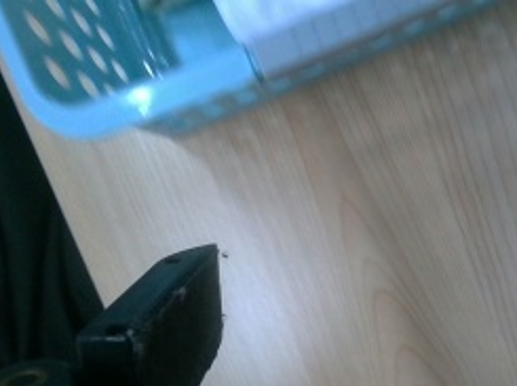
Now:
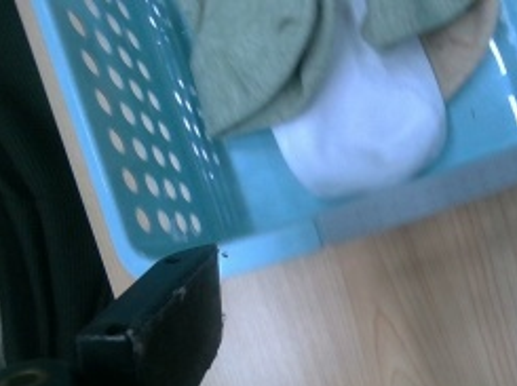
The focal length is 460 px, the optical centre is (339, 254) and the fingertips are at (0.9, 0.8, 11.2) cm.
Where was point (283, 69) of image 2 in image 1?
out of view
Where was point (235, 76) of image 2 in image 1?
out of view
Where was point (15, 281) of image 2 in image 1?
out of view
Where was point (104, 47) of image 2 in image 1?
out of view
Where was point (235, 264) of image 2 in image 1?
[162, 107]
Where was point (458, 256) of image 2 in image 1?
[427, 131]
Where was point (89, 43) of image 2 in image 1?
out of view
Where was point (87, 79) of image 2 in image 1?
out of view
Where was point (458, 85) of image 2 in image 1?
out of view
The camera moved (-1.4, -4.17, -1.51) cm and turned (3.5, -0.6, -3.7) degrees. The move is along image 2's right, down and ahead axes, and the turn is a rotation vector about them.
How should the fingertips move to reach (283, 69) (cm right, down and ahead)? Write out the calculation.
Same point in image 1: out of view, so can't triangulate
Estimated depth ≈ 18.3 cm
Right of the camera = (x - centre x) × depth / focal length = (283 - 339) × 18.3 / 460 = -2.2 cm
Down from the camera = (y - centre y) × depth / focal length = (69 - 254) × 18.3 / 460 = -7.4 cm
Offset = (right, down, depth) - fingertips = (-2.2, -7.4, 18.3) - (0.9, 0.8, 11.2) = (-3.1, -8.2, 7.1) cm
Between the fingers? no
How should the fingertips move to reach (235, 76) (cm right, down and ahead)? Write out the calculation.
Same point in image 1: out of view, so can't triangulate
Estimated depth ≈ 19.2 cm
Right of the camera = (x - centre x) × depth / focal length = (235 - 339) × 19.2 / 460 = -4.3 cm
Down from the camera = (y - centre y) × depth / focal length = (76 - 254) × 19.2 / 460 = -7.4 cm
Offset = (right, down, depth) - fingertips = (-4.3, -7.4, 19.2) - (0.9, 0.8, 11.2) = (-5.2, -8.2, 8.0) cm
Between the fingers? no
